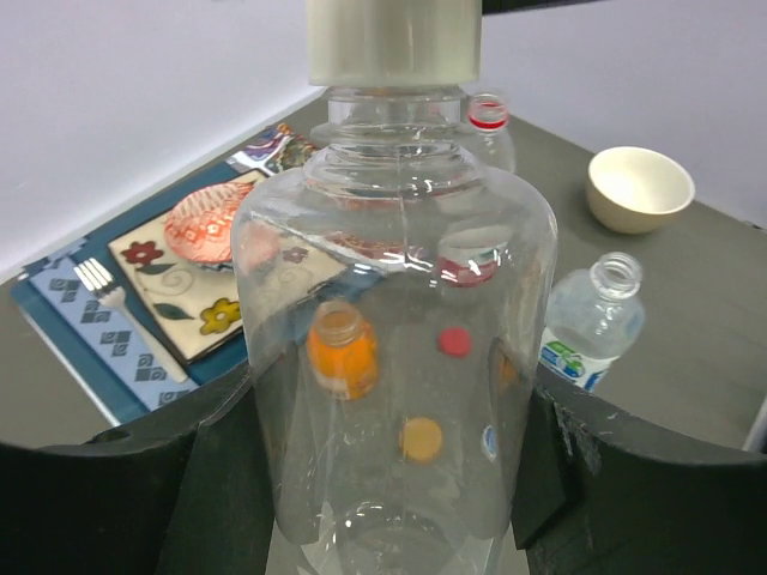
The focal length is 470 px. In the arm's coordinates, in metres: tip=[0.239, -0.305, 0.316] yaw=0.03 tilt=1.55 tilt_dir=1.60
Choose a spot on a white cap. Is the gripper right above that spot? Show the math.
White cap: at (366, 42)
Going straight down, the gripper lands at: (392, 348)
Gap right in the image ≈ -0.003 m
Gap up in the image ≈ -0.002 m
Image right, in the arm's axes = (cos(yaw), sin(yaw)) = (cos(0.03), sin(0.03)) = (1.000, 0.030)
Image up, in the arm's axes = (-sin(yaw), cos(yaw)) = (-0.030, 1.000)
Move = gap right * image right + gap up * image up = -0.003 * (1.000, 0.030) + (-0.002) * (-0.030, 1.000) = (-0.003, -0.002) m
Target = tip + move = (0.239, -0.305) + (-0.003, -0.002) = (0.236, -0.307) m
Length of the move = sqrt((-0.003)^2 + (-0.002)^2) = 0.004 m
Lined up (within 0.02 m)? 0.004 < 0.02, so yes
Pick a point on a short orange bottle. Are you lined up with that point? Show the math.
Short orange bottle: at (342, 340)
Going straight down, the gripper lands at: (392, 348)
Gap right in the image ≈ -0.007 m
Gap up in the image ≈ -0.038 m
Image right, in the arm's axes = (cos(yaw), sin(yaw)) = (cos(0.03), sin(0.03)) = (1.000, 0.030)
Image up, in the arm's axes = (-sin(yaw), cos(yaw)) = (-0.030, 1.000)
Move = gap right * image right + gap up * image up = -0.007 * (1.000, 0.030) + (-0.038) * (-0.030, 1.000) = (-0.006, -0.038) m
Target = tip + move = (0.239, -0.305) + (-0.006, -0.038) = (0.233, -0.343) m
Length of the move = sqrt((-0.006)^2 + (-0.038)^2) = 0.038 m
Lined up (within 0.02 m)? 0.038 >= 0.02, so no
